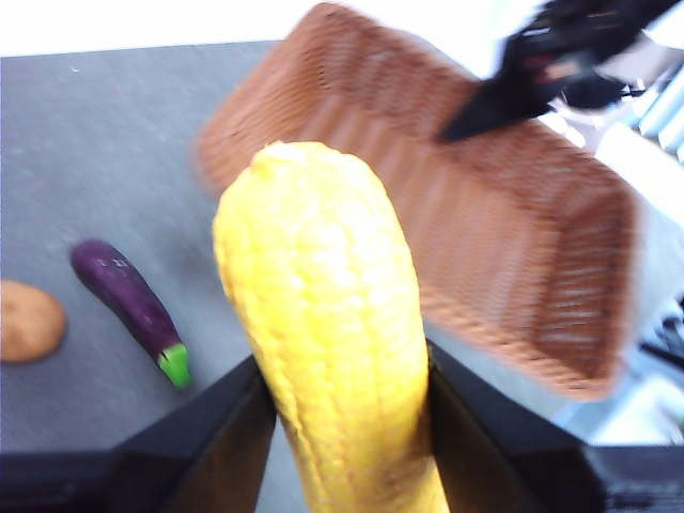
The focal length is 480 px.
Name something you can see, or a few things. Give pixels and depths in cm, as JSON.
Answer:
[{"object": "yellow corn cob", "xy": [326, 321], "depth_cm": 8.7}]

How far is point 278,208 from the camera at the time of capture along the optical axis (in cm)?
8.5

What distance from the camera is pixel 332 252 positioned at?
0.08 m

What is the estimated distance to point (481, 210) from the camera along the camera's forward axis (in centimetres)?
41.6

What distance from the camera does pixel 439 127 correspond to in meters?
0.41

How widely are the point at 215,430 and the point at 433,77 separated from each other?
381 millimetres

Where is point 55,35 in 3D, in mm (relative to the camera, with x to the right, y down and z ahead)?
(-414, -312, 682)

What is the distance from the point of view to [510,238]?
1.340 ft

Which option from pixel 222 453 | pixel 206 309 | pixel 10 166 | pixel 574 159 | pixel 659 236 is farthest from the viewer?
pixel 659 236

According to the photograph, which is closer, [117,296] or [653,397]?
[117,296]

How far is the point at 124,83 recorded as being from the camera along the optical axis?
675 millimetres

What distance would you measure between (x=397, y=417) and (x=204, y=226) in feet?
1.56

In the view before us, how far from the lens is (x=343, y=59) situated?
413 millimetres

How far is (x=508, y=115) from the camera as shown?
365 millimetres

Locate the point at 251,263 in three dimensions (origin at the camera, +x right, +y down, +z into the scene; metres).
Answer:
(-0.017, 0.001, 0.086)

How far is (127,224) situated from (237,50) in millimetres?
455

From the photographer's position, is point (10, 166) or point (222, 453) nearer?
point (222, 453)

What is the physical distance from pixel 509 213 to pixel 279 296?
0.37 metres
